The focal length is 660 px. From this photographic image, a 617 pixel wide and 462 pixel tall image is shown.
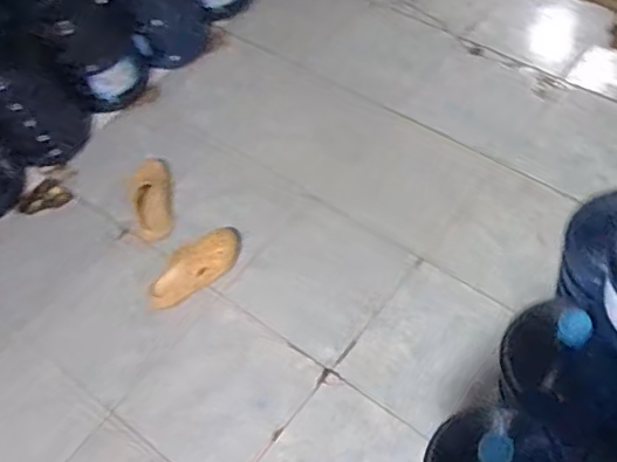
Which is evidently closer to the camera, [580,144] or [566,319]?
[566,319]

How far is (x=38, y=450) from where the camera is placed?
167.1 centimetres

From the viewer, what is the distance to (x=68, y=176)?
2.096m

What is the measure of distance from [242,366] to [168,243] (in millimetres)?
489

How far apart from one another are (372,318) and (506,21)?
51.04 inches

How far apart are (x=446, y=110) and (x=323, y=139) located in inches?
16.61

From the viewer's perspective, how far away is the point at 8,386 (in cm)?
179.4

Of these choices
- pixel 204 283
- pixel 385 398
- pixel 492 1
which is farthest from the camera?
pixel 492 1

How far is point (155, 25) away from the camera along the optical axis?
2314 mm

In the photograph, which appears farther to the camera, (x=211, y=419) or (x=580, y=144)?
(x=580, y=144)

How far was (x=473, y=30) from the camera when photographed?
91.83 inches

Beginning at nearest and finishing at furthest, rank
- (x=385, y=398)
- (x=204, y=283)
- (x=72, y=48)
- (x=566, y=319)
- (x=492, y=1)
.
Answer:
(x=566, y=319) → (x=385, y=398) → (x=204, y=283) → (x=72, y=48) → (x=492, y=1)

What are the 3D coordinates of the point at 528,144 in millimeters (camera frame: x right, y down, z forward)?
(683, -271, 1998)

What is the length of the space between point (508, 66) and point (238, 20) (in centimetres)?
94.2

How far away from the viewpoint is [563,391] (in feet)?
3.938

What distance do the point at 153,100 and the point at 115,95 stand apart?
112 millimetres

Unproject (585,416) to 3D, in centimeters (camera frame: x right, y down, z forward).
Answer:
(51.8, 35.0, 117.2)

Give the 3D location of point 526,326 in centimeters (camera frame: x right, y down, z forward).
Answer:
(42.4, 18.7, 124.5)

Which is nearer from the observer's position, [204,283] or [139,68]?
[204,283]

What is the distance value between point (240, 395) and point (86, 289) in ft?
1.927

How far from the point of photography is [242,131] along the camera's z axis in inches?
81.55

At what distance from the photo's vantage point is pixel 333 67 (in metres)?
2.197

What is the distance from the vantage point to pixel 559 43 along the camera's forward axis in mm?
2274
